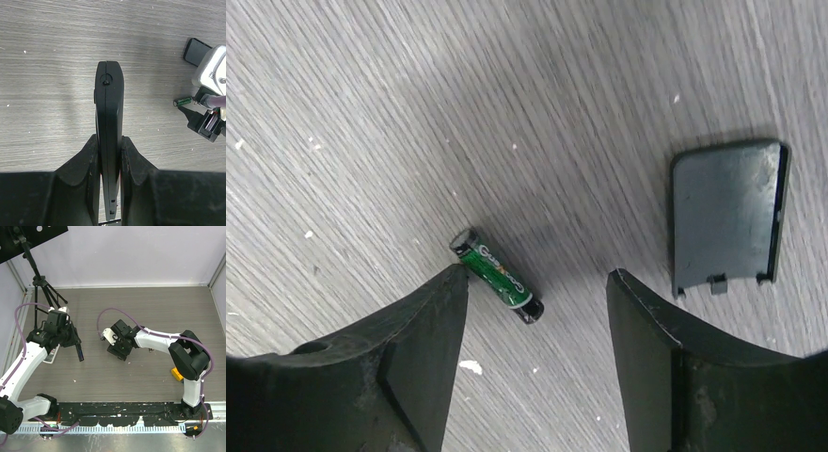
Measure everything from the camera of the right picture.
### How far does the camera sit from the green battery at (496,276)?
14.7 cm

### Please report the distance between the lens and the point at (309,287).
15.4 cm

### Estimate the real-world distance between the green battery at (496,276) and the flat dark battery cover at (728,212).
8.6 cm

### How much distance lies between the point at (515,166) and the point at (309,287), point to point?
9.0 cm

### If you measured from the camera, would the point at (675,277) or the grey wood-grain worktop at (331,113) be closer?
The grey wood-grain worktop at (331,113)

